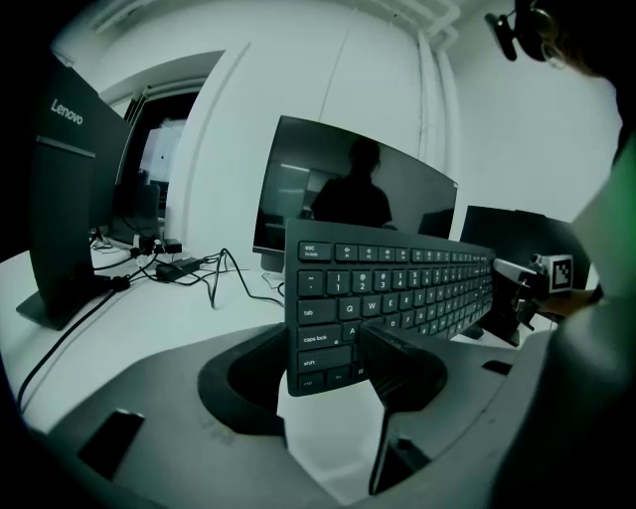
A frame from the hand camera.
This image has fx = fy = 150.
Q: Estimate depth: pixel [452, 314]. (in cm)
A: 12.2
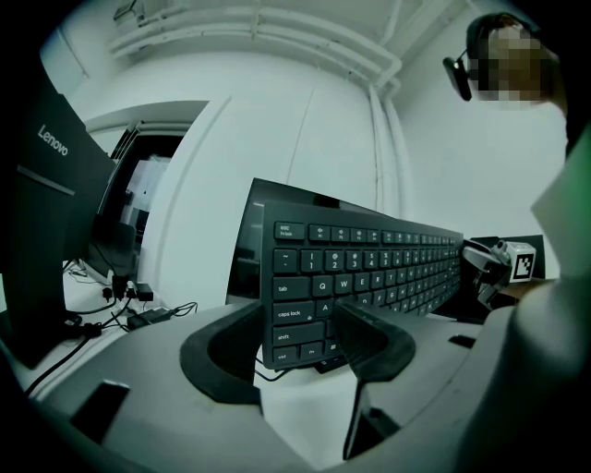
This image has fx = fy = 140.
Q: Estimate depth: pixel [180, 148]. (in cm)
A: 47.3
